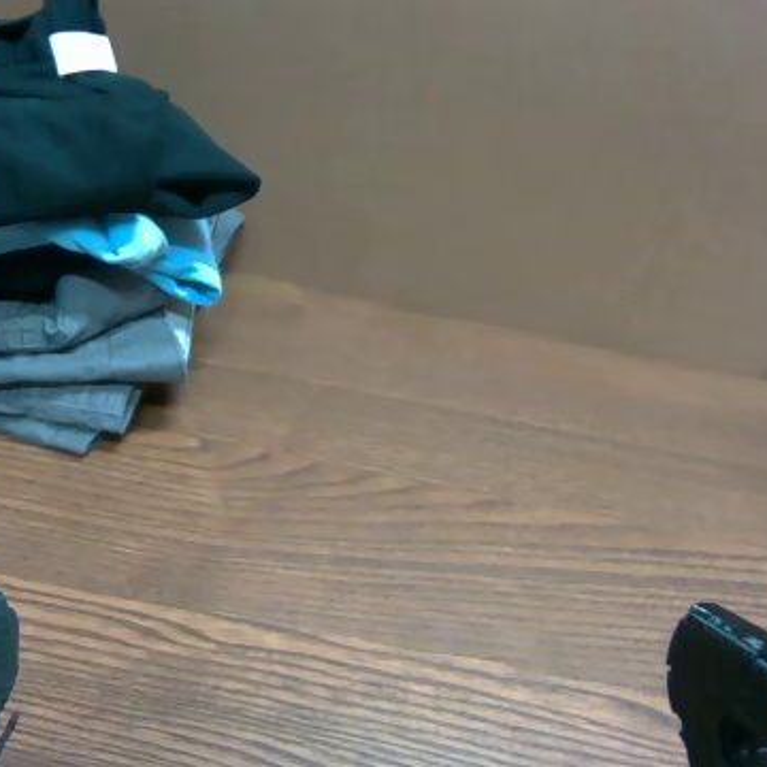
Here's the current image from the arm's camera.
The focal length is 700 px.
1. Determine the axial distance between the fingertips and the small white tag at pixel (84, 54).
It's 38.7 centimetres.
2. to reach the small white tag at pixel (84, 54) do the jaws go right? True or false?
false
